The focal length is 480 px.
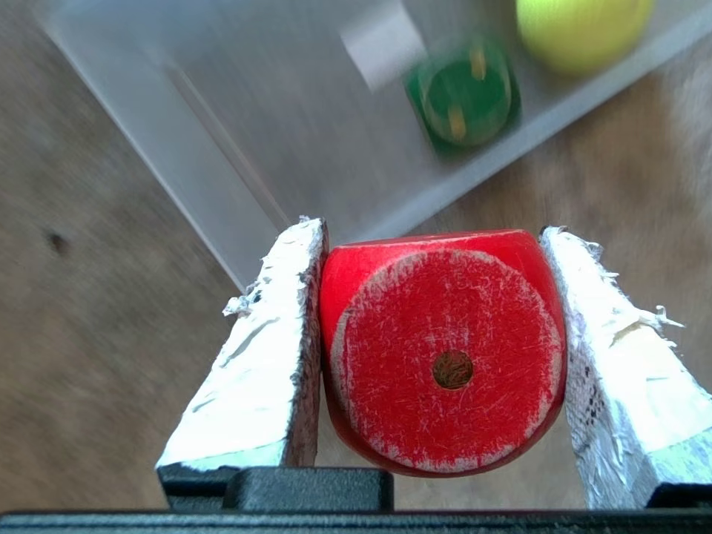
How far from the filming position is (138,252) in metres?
0.338

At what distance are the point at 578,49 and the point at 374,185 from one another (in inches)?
5.49

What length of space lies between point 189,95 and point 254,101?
43 millimetres

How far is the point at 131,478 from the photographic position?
0.360 metres

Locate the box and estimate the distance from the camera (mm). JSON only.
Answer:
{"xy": [215, 148], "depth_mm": 319}

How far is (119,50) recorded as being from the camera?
321 mm

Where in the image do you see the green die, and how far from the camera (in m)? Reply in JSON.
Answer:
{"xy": [464, 97], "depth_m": 0.249}

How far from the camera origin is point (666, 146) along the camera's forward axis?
0.290m

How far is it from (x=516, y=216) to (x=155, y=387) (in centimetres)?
27.6

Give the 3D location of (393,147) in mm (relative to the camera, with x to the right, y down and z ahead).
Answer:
(24, -77, 306)

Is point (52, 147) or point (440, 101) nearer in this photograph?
point (440, 101)

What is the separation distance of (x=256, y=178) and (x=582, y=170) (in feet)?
0.694

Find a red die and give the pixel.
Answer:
(443,349)

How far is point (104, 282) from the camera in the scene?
1.128ft

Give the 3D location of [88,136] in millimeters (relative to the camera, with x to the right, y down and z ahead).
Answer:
(-177, -87, 332)

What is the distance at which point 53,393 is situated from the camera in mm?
360

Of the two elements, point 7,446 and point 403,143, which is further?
point 7,446

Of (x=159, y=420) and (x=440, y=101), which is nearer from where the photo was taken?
(x=440, y=101)

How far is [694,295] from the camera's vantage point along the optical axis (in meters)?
0.298

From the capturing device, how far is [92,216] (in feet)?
1.112
